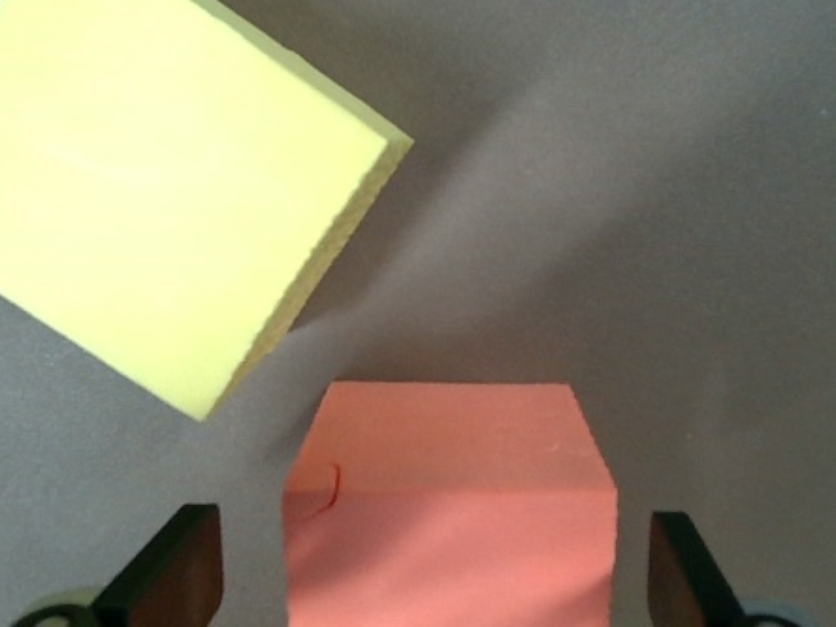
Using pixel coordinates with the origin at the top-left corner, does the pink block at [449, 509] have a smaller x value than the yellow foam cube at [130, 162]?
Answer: no
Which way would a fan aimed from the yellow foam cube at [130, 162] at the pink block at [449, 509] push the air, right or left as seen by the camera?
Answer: right
